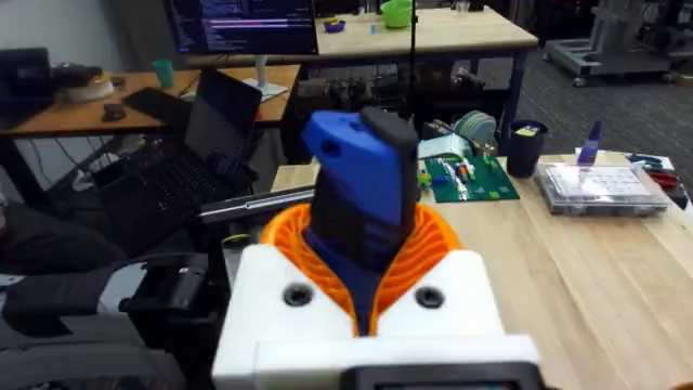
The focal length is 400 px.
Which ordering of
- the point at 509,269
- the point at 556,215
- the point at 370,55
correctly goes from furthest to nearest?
the point at 370,55 > the point at 556,215 > the point at 509,269

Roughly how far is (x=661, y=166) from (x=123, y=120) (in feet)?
6.302

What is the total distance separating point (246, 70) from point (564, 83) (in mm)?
3944

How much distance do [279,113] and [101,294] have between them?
115.1cm

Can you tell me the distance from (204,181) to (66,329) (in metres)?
0.529

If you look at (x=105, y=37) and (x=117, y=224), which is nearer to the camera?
(x=117, y=224)

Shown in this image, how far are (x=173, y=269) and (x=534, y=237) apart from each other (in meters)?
0.578

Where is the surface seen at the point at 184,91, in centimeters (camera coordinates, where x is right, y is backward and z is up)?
(-67.3, -160.9, 39.1)

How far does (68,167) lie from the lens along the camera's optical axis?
272.9 centimetres

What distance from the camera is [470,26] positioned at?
8.603ft

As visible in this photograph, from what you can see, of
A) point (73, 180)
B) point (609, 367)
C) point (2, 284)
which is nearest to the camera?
point (2, 284)

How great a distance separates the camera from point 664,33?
4600 mm

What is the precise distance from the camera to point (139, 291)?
36.7 centimetres

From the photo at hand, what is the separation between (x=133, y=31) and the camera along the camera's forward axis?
11.688 ft

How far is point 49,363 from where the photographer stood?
40.8cm

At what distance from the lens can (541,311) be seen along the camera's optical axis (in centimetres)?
56.2

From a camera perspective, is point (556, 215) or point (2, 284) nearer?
point (2, 284)

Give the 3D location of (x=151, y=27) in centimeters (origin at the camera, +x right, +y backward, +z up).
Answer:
(-178.1, -354.8, 142.8)

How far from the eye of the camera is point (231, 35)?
1492mm

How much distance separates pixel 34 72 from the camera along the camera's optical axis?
1.651 m

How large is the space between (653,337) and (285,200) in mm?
526

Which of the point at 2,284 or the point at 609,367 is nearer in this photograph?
the point at 2,284

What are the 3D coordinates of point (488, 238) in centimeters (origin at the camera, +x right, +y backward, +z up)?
(23.8, -69.7, -8.8)
